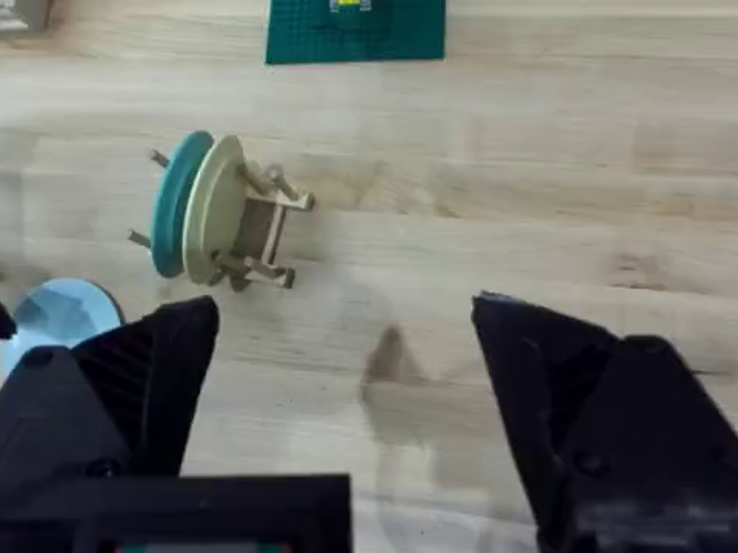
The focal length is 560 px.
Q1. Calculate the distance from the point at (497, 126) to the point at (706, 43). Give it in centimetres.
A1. 18 centimetres

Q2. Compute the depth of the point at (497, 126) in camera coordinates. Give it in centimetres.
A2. 47 centimetres

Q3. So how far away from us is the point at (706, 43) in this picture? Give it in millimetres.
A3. 461 millimetres

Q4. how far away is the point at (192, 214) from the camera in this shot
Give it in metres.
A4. 0.37 metres

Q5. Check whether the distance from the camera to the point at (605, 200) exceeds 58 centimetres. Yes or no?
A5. no

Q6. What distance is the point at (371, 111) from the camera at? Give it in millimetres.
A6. 490 millimetres

